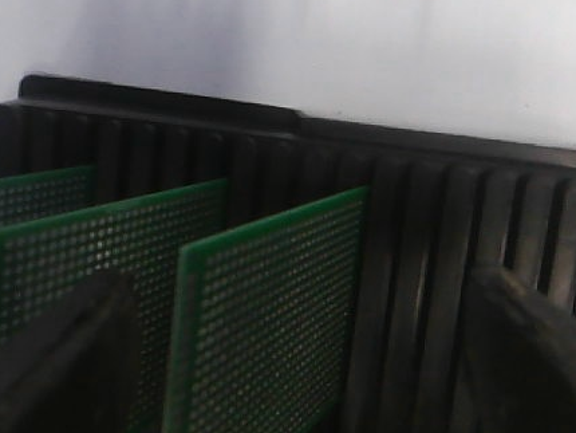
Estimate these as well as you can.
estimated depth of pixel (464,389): 18.0 cm
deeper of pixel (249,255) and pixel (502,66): Pixel (502,66)
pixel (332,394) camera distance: 18.2 cm
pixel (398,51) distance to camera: 20.0 cm
